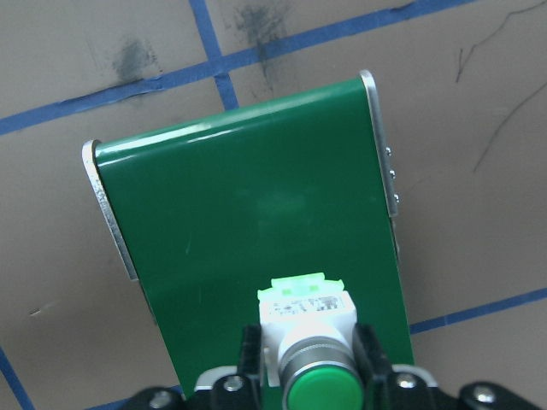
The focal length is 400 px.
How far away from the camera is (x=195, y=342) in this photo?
240mm

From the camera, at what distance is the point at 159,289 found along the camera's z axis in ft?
0.754

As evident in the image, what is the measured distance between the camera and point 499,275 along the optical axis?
32.2cm

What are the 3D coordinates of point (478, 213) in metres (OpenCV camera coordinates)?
(0.155, 0.009, 0.307)

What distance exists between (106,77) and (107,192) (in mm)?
98

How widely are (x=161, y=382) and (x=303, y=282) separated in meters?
0.220

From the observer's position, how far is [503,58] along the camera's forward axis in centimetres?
27.7

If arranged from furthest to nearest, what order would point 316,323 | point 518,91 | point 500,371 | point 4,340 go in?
1. point 500,371
2. point 4,340
3. point 518,91
4. point 316,323

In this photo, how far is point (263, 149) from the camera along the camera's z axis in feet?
0.699

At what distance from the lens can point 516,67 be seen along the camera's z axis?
279 millimetres

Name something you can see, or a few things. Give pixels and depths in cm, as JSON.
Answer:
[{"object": "button", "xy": [310, 342], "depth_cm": 13.7}, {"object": "belt", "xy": [249, 239], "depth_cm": 22.6}]

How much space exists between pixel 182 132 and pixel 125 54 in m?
0.096

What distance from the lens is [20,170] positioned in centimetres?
28.0

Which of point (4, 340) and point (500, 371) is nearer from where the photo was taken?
point (4, 340)

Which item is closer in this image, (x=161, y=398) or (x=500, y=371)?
(x=161, y=398)

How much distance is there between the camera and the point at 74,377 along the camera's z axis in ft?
1.066

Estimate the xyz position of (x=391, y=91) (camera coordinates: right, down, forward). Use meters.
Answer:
(0.080, -0.078, 0.279)

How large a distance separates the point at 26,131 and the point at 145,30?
110 mm
